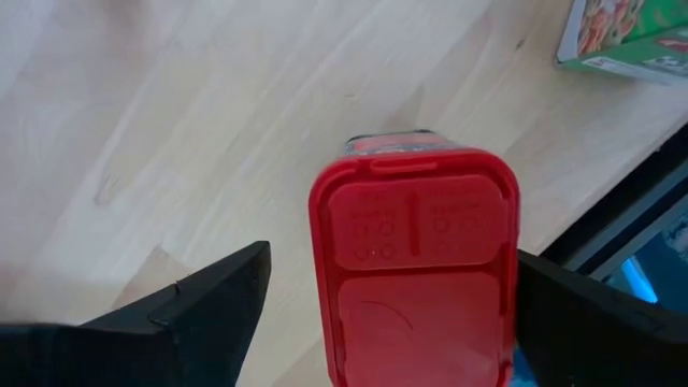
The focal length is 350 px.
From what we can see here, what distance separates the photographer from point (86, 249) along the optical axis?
0.17 metres

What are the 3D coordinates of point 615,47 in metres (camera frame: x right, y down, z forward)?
(0.082, -0.046, 0.106)

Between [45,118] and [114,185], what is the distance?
0.137ft

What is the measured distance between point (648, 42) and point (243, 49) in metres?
0.14

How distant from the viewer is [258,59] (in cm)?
14.8

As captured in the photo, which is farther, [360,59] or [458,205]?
[360,59]

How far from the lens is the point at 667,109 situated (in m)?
0.15

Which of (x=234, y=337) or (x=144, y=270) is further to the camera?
(x=144, y=270)

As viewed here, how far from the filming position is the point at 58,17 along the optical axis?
14.8cm

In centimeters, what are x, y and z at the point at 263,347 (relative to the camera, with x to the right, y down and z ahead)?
(-4.4, 8.0, 18.3)

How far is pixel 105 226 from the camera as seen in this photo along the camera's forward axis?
0.559 feet

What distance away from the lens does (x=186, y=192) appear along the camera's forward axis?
0.16 metres

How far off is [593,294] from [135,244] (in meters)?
0.19

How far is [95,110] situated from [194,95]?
48 mm

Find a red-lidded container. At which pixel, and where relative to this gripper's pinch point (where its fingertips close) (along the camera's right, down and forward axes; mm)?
(414, 273), offset (5, -1, -30)

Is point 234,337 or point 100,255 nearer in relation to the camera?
point 234,337

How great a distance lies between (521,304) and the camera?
0.293 feet

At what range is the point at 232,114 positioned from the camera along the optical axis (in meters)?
0.15
